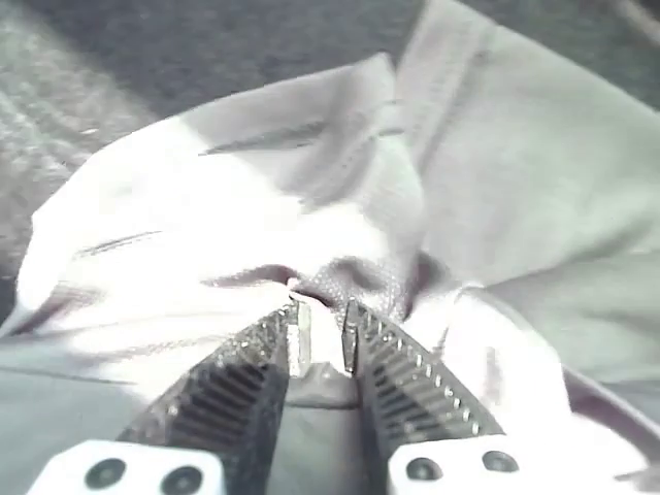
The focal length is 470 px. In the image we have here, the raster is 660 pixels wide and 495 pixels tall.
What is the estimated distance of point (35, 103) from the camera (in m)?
0.132

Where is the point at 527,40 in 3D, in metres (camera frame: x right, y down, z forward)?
(0.054, -0.053, 0.126)

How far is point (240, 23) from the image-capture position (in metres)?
0.126

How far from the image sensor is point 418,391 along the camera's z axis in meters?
0.109

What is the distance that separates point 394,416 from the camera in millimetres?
101

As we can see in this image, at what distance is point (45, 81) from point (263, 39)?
0.062m

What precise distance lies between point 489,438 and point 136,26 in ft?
0.433

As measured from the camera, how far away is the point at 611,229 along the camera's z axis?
0.140m

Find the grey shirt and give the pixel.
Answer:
(310, 206)

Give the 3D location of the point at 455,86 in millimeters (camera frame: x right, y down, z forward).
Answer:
(38, -45, 136)

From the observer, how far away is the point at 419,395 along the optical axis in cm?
10.8

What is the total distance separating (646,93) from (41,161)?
16.9cm

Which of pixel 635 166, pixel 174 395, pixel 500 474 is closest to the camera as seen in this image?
pixel 500 474

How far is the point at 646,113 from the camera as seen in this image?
128 millimetres

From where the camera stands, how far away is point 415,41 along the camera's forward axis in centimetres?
12.6

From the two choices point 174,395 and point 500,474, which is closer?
point 500,474

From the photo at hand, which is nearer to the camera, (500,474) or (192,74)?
(500,474)

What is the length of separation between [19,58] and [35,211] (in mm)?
44
